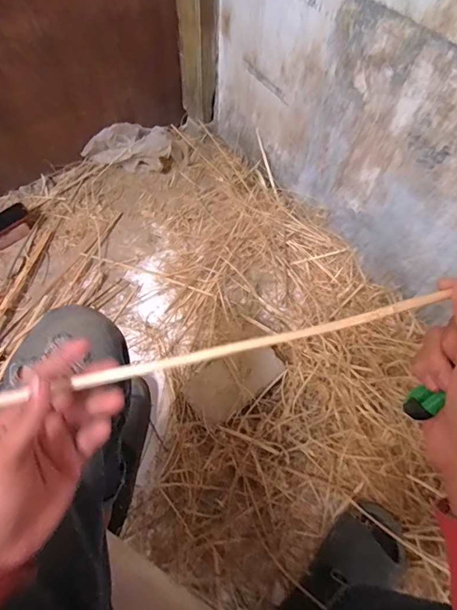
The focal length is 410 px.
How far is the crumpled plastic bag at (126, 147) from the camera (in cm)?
123.7
